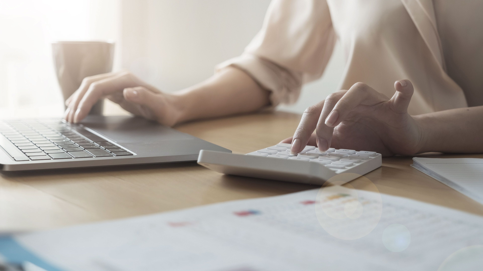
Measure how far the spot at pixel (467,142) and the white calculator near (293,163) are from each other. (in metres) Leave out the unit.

0.250

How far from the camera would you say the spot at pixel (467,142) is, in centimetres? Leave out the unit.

70.5

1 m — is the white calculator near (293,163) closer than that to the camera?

yes

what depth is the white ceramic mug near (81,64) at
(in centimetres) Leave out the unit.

92.2

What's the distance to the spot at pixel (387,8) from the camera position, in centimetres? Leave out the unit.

81.8

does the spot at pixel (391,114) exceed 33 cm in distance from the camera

yes

